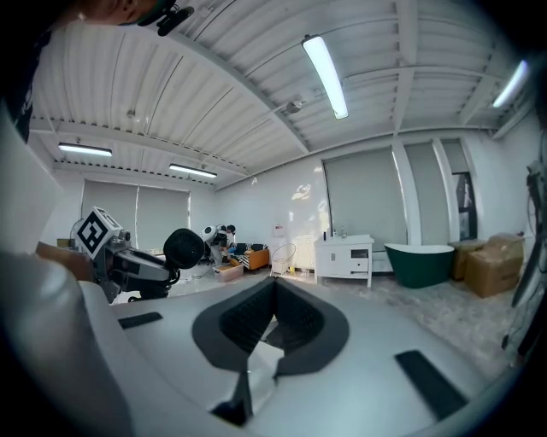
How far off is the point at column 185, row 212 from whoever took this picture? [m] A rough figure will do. 3.9 m
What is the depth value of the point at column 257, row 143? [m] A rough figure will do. 2.5 m
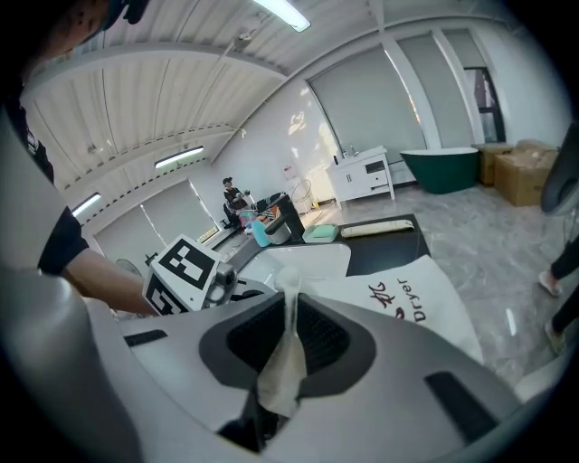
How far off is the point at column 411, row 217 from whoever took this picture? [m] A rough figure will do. 0.3 m
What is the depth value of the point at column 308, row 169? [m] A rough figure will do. 2.8 m
